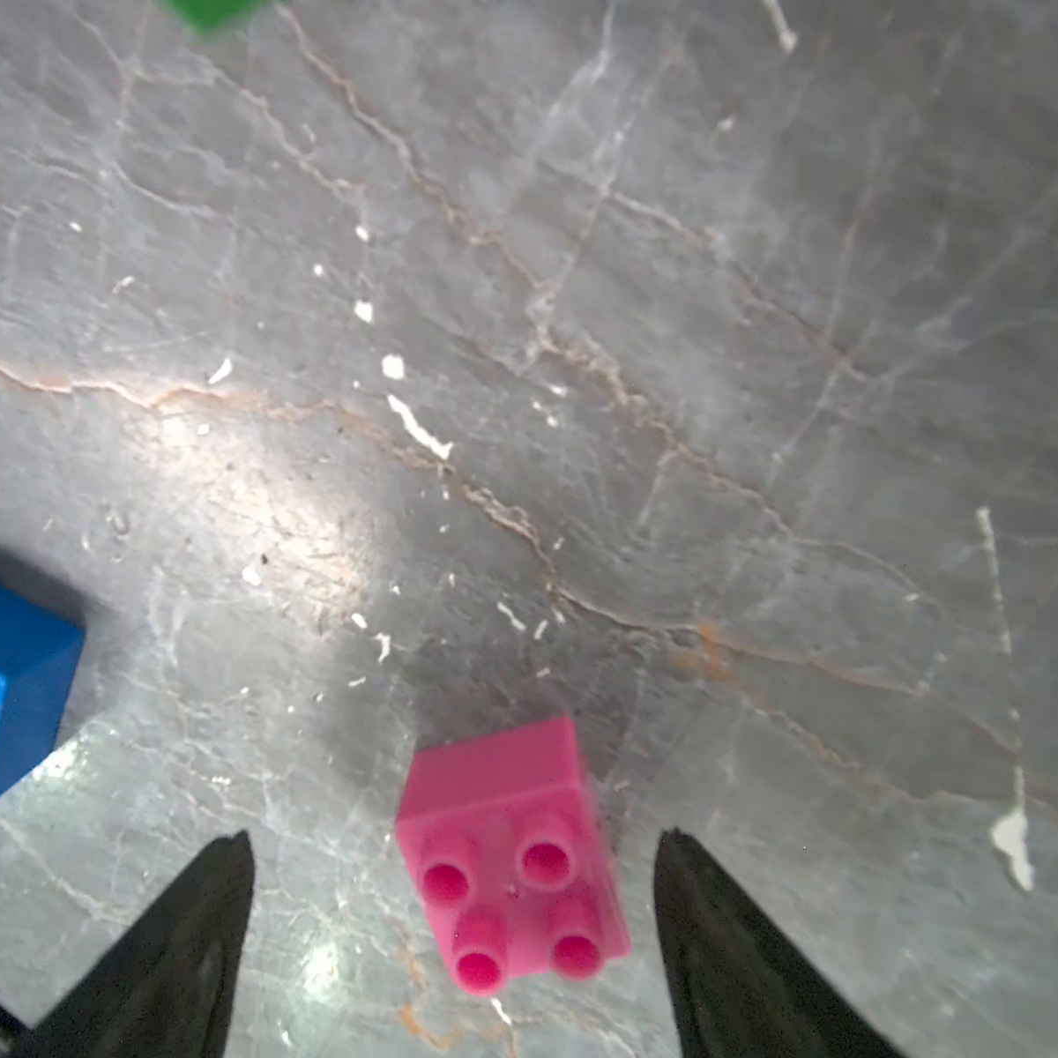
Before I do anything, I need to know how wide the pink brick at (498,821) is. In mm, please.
Roughly 30 mm.
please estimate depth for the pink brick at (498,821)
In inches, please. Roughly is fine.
Somewhere near 4 in.
